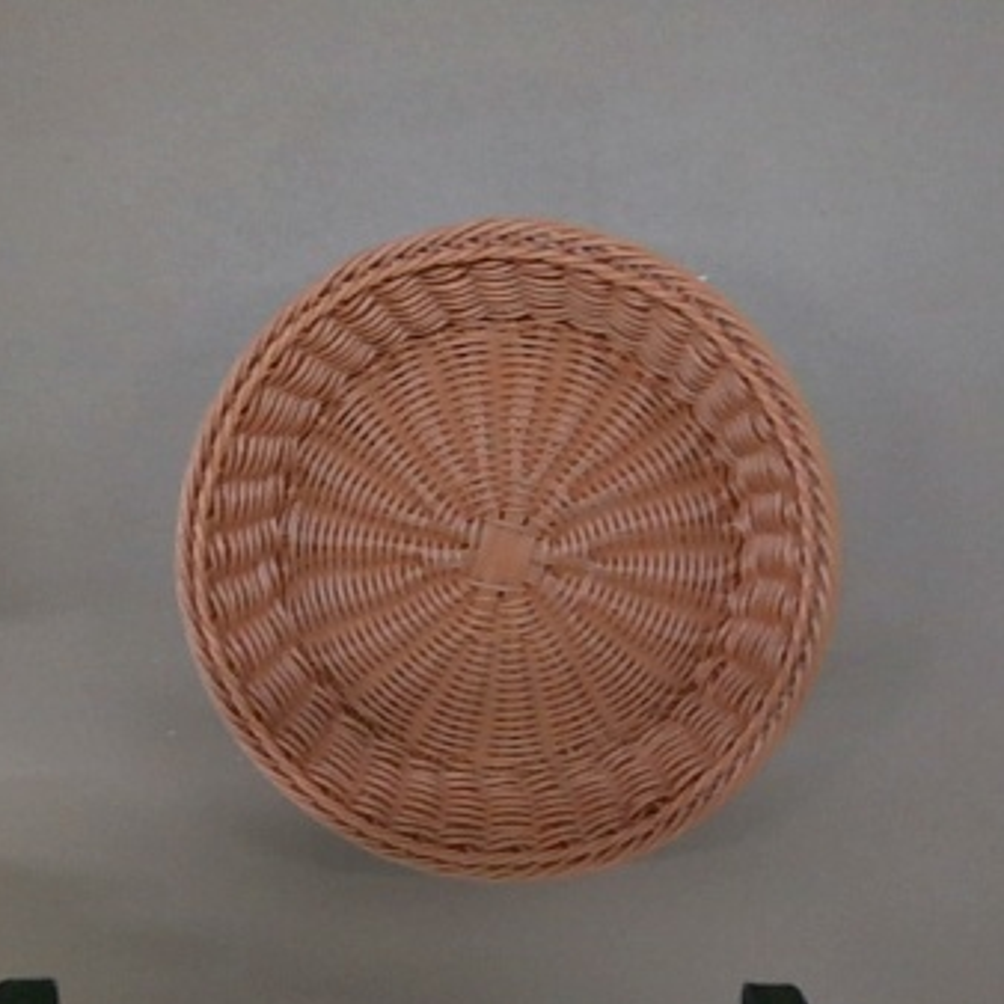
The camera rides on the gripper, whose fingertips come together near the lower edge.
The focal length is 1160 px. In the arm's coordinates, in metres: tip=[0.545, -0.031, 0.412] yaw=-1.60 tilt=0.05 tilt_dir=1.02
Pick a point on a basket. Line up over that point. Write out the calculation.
Basket: pixel (509, 545)
Going straight down, the gripper lands at: (501, 623)
Gap right in the picture ~ 0.004 m
Gap up in the picture ~ 0.038 m
Picture right, in the arm's axes = (cos(yaw), sin(yaw)) = (cos(-1.60), sin(-1.60)) = (-0.029, -1.000)
Picture up, in the arm's axes = (-sin(yaw), cos(yaw)) = (1.000, -0.029)
Move = gap right * picture right + gap up * picture up = 0.004 * (-0.029, -1.000) + 0.038 * (1.000, -0.029) = (0.038, -0.005) m
New position = tip + move = (0.545, -0.031) + (0.038, -0.005) = (0.583, -0.036) m
Distance to move = sqrt(0.038**2 + (-0.005)**2) = 0.038 m
Lined up to begin with (within 0.02 m)? 0.038 >= 0.02, so no
